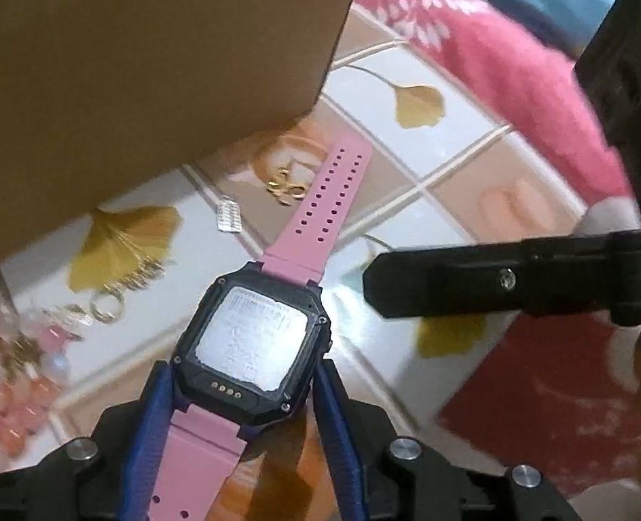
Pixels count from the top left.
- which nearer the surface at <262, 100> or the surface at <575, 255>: surface at <575, 255>
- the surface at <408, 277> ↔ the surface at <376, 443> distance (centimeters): 7
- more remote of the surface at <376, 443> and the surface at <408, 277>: surface at <408, 277>
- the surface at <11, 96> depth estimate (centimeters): 8
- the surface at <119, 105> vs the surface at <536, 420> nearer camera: surface at <119, 105>
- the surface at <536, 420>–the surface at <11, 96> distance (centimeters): 23
